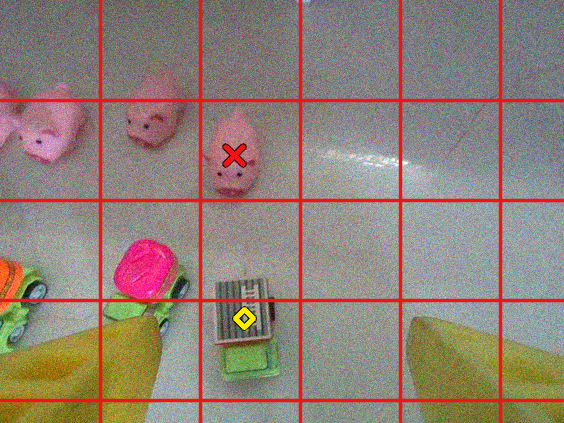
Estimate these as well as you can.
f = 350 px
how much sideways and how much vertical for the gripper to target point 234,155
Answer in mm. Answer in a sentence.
The end effector points straight at point 234,155 after shifting 29 millimetres left and 13 millimetres up.
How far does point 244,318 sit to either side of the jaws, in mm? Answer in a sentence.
The lateral shift required before the jaws line up with point 244,318 is 18 millimetres left.
